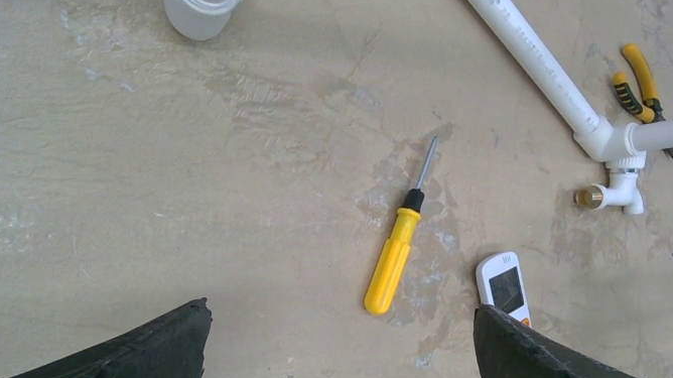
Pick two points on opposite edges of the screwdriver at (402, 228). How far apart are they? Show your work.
True size ≈ 14.7 cm
Endpoints: (373, 314), (435, 137)
Size in pixels = √((435 − 373)² + (314 − 137)²) = 188 px
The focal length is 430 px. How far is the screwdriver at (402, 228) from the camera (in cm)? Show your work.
Depth = focal length × true size ÷ size in pixels = 430 × 14.7 ÷ 188 = 33.6 cm
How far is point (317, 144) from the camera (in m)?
0.304
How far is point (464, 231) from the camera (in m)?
0.374
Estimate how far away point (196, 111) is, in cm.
26.3
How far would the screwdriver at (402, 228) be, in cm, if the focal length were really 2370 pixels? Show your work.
Depth = focal length × true size ÷ size in pixels = 2370 × 14.7 ÷ 188 = 185.3 cm
